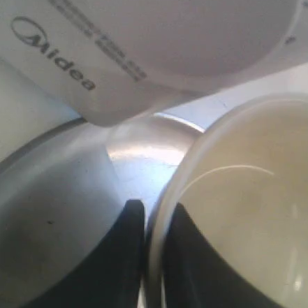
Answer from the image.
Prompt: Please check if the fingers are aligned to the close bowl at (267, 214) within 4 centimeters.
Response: No

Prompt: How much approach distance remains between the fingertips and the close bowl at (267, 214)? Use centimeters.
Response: Approx. 4.0 centimeters

